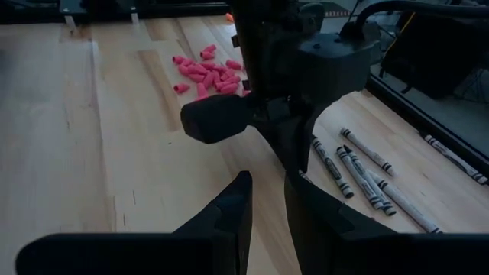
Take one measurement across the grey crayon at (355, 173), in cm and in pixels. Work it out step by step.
Real size ≈ 7.7 cm
Edges: (338, 149), (380, 208)
Size in pixels = sqrt((380 - 338)^2 + (208 - 149)^2) = 72 px
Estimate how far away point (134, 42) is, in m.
0.421
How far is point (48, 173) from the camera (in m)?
0.228
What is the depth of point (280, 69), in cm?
19.0
